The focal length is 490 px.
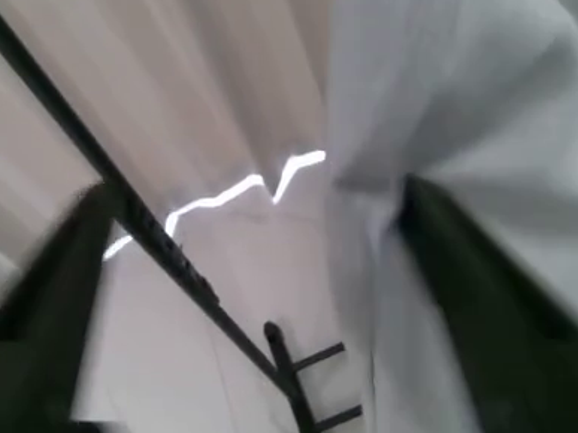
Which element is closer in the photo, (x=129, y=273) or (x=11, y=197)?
(x=11, y=197)

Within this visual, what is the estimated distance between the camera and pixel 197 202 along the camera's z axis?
4.917 ft

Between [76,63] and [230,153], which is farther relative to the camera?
[230,153]

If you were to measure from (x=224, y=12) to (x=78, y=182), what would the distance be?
0.590m

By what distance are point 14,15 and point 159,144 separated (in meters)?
0.484

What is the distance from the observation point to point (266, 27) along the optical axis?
1.192m

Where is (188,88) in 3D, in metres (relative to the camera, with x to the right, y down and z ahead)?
(-0.262, -0.332, 1.224)

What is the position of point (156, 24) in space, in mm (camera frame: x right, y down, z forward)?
(-311, -449, 1079)

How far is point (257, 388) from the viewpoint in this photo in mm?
1135

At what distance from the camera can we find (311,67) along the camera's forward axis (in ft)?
4.338

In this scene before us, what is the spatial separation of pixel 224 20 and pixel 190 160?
0.419 m

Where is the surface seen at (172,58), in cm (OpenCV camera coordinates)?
(-28.8, -38.9, 115.0)

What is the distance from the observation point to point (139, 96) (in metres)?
1.182

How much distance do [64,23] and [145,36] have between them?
0.183m

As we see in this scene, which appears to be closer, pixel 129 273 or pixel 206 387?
pixel 206 387

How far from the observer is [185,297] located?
53.40 inches

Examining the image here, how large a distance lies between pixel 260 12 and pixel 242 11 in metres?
0.048

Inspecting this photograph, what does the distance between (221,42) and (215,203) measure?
53.8cm

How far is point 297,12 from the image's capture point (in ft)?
3.951

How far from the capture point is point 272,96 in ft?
4.387

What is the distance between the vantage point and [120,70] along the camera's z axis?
111.7cm
